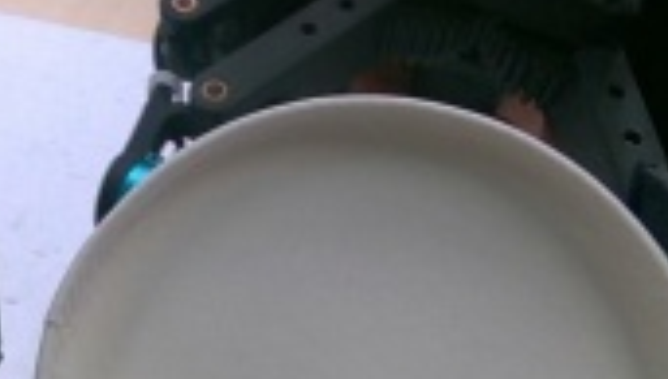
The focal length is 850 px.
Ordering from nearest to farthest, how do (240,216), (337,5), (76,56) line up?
1. (240,216)
2. (337,5)
3. (76,56)

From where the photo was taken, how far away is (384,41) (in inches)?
6.74

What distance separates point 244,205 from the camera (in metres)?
0.084

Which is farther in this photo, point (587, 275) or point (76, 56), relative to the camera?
point (76, 56)

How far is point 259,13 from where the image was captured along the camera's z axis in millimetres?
174

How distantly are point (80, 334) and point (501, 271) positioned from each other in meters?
0.041

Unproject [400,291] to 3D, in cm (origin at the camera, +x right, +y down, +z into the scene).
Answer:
(0.6, 1.0, 8.4)

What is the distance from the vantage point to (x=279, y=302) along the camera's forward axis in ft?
0.272

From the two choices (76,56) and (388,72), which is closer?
(388,72)

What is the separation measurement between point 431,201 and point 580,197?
0.014 m

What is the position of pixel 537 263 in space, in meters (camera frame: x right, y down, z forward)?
(0.019, 0.007, 0.085)

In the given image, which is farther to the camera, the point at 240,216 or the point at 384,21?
the point at 384,21

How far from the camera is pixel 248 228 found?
0.084 m

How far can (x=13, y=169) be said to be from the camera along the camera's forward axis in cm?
37.4

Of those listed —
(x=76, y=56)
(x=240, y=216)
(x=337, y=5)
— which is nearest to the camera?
(x=240, y=216)

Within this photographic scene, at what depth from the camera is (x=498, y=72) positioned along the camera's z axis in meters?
0.173

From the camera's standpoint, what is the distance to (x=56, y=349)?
0.078m

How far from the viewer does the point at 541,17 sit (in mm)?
170

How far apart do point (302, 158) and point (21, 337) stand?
24.4 cm

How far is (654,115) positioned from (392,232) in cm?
11.0

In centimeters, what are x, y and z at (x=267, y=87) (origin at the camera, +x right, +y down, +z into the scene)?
(-1.3, -1.9, 15.9)

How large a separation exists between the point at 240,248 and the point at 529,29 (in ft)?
0.354

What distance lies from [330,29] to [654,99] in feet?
0.219
